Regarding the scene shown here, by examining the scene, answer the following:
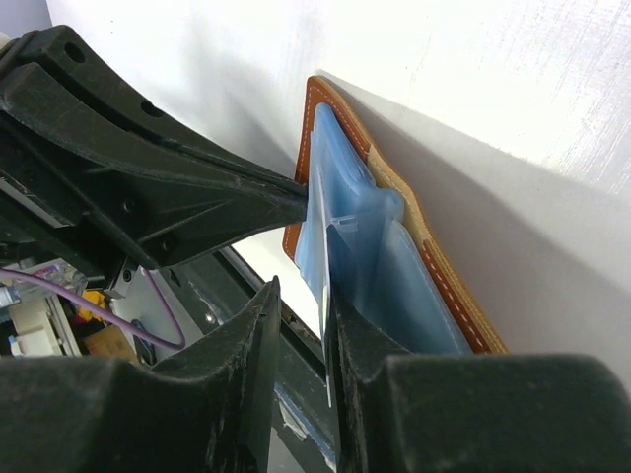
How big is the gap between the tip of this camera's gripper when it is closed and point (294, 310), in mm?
103

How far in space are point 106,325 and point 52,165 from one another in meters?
2.71

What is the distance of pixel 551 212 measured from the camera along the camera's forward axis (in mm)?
111

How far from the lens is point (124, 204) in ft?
0.55

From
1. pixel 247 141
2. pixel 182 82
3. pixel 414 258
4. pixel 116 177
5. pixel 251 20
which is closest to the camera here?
pixel 414 258

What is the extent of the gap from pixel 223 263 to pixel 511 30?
266mm

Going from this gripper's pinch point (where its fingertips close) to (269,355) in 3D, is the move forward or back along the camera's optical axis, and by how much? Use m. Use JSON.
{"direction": "back", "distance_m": 0.030}

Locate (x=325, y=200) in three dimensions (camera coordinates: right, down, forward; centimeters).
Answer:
(0.3, -1.3, 13.5)

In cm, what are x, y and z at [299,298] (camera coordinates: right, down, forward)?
(-1.2, 3.6, 23.8)

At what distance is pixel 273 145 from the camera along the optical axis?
20.6 centimetres

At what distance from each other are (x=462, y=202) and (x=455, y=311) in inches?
1.81

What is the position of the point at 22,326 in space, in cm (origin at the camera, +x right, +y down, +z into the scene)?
(-176.4, 52.5, 227.8)

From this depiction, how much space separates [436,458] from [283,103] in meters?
0.18

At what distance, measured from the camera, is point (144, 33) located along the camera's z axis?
285mm

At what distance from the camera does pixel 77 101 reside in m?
0.14

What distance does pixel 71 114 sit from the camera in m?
0.14

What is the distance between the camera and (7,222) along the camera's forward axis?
0.16 m

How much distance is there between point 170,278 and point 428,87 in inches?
15.07

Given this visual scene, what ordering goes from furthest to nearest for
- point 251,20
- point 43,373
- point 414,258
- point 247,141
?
point 247,141, point 251,20, point 414,258, point 43,373

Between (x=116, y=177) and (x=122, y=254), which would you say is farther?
(x=122, y=254)

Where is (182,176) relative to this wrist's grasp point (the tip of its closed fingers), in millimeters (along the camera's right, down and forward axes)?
(-49, -45, 7)

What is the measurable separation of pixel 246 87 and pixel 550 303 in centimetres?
17.4

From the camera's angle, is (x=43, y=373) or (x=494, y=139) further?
(x=494, y=139)

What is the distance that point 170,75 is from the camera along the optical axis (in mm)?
275

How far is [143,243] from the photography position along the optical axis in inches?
7.09

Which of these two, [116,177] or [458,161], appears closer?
[458,161]

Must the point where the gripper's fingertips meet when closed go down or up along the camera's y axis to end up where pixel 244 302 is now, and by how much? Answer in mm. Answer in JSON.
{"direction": "down", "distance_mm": 31}
